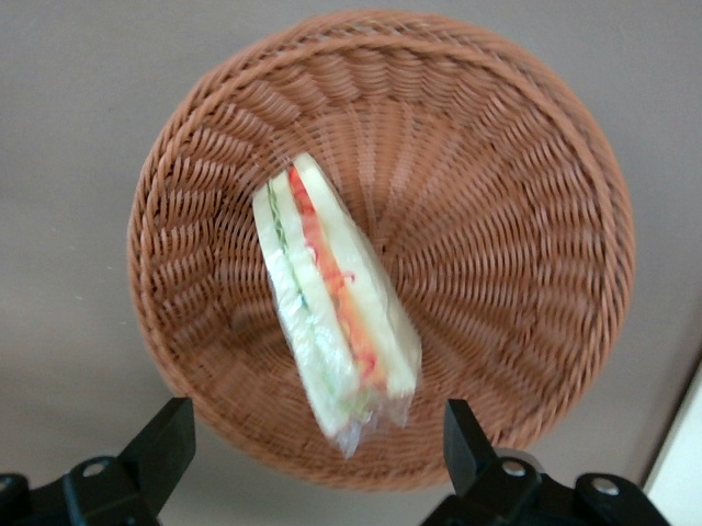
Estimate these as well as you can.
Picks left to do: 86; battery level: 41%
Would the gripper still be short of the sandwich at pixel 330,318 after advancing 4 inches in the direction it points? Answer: no
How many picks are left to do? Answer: 86 picks
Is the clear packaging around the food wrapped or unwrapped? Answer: Wrapped
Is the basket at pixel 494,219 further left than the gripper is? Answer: no
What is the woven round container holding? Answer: A sandwich in clear wrap
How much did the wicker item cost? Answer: Can't tell from the photo
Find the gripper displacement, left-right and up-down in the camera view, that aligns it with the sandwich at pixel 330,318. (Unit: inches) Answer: right by 0.0 inches; up by 0.8 inches
